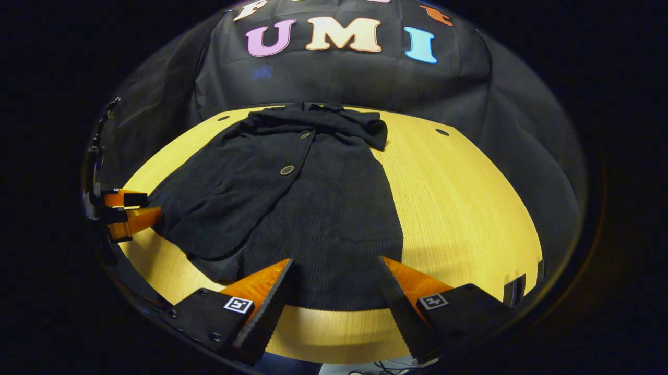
Can you tell how far the surface at (318, 172) is from the camera? Use cm.
~23.7cm.
Can you tell how far the surface at (259, 195) is from the camera? Use cm.
~20.7cm.
Can you tell how far the surface at (254, 285) is from the camera? Use cm.
~9.6cm.
Can you tell how far the surface at (291, 248) is from the camera? Use cm.
~16.0cm.
Can you tell how far the surface at (241, 126) is from the camera? Use cm.
~33.1cm.
Can you tell how far the surface at (265, 110) is from the camera? Use cm.
~35.2cm.
